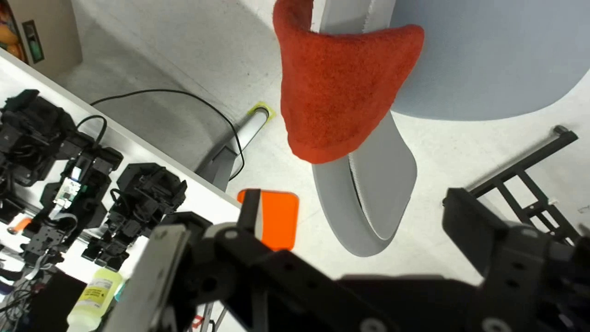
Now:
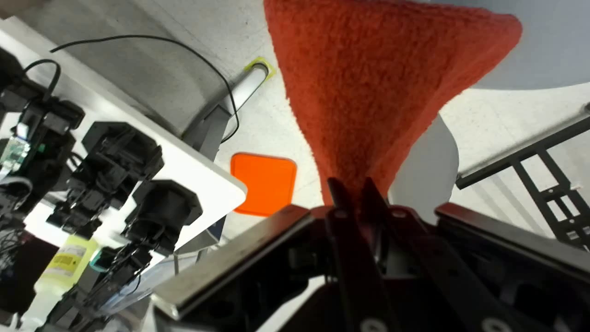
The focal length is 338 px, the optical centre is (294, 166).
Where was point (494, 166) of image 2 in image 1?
[481, 188]
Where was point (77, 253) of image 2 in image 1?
[104, 286]
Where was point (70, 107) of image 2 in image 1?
[112, 152]
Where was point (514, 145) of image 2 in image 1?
[496, 168]
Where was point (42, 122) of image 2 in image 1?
[91, 166]
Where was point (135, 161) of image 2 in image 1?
[165, 194]
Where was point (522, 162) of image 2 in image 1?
[504, 183]
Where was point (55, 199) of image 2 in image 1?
[88, 236]
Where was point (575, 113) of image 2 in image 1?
[546, 136]
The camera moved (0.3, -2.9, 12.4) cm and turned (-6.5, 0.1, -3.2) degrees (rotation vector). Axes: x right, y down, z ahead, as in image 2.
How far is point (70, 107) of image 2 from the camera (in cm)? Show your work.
In image 1: (112, 152)
Lens distortion: small
With the camera's turn undone = (112, 152) rotated by (6.5, -0.1, 3.2) degrees = (111, 103)
Disparity in x = 111 - 70 = 41 px
Pixels from centre = 111 - 294 = -183 px
Depth = (focal length * move right - pixels from centre * move ahead) / disparity = (338 * 0.3 - (-183) * 12.4) / 41 = (101.4 - (-2269.2)) / 41 = 2370.6 / 41 = 57.8 cm
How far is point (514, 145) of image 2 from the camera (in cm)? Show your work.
In image 1: (496, 168)
Lens distortion: small
With the camera's turn undone = (496, 168) rotated by (6.5, -0.1, 3.2) degrees = (497, 141)
Disparity in x = 497 - 514 = -17 px
Pixels from centre = 497 - 294 = 203 px
Depth = (focal length * move right - pixels from centre * move ahead) / disparity = (338 * 0.3 - 203 * 12.4) / (-17) = (101.4 - 2517.2) / (-17) = -2415.8 / (-17) = 142.1 cm
